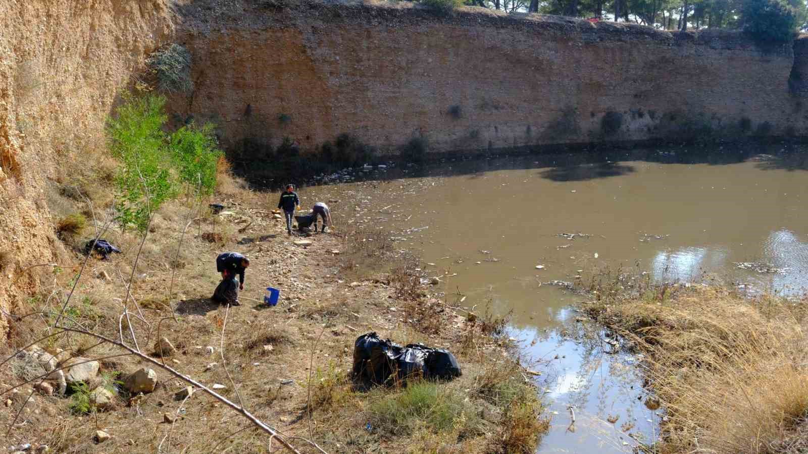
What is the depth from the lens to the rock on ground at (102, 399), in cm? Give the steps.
Edges: (89, 398), (114, 398)
Actual size across the view ≈ 23.5 cm
Size in pixels = 114 - 89 = 25 px
Focal length ≈ 590 px
Depth = focal length · actual size / size in pixels = 590 · 23.5 / 25 = 554.6 cm
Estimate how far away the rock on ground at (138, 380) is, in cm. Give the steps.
Edges: (123, 380), (157, 380)
Actual size across the view ≈ 33.2 cm
Size in pixels = 157 - 123 = 34 px
Depth = focal length · actual size / size in pixels = 590 · 33.2 / 34 = 576.1 cm
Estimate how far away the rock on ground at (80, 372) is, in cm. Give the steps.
Edges: (65, 370), (98, 370)
Actual size across the view ≈ 31.2 cm
Size in pixels = 98 - 65 = 33 px
Depth = focal length · actual size / size in pixels = 590 · 31.2 / 33 = 557.8 cm
